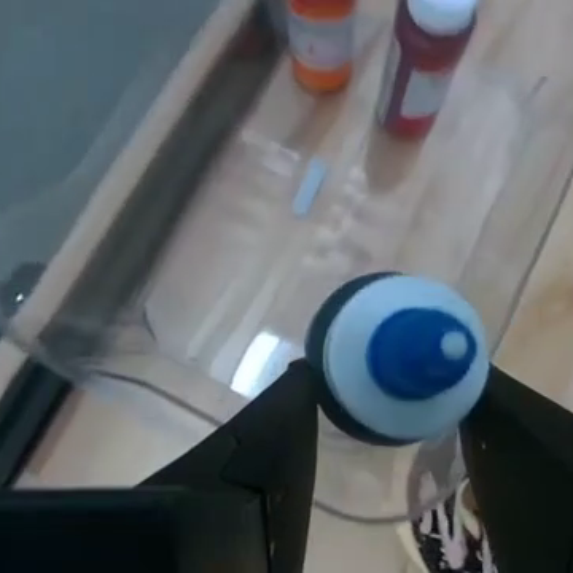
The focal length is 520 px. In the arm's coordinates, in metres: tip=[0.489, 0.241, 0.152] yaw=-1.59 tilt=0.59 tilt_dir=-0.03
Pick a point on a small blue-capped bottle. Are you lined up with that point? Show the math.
Small blue-capped bottle: pixel (397, 344)
Going straight down, the gripper lands at: (393, 382)
Gap right in the image ~ -0.002 m
Gap up in the image ~ 0.003 m
Image right, in the arm's axes = (cos(yaw), sin(yaw)) = (cos(-1.59), sin(-1.59)) = (-0.019, -1.000)
Image up, in the arm's axes = (-sin(yaw), cos(yaw)) = (1.000, -0.019)
Move = gap right * image right + gap up * image up = -0.002 * (-0.019, -1.000) + 0.003 * (1.000, -0.019) = (0.003, 0.002) m
New position = tip + move = (0.489, 0.241) + (0.003, 0.002) = (0.492, 0.243) m
Distance to move = sqrt(0.003**2 + 0.002**2) = 0.004 m
Lined up (within 0.02 m)? 0.004 < 0.02, so yes
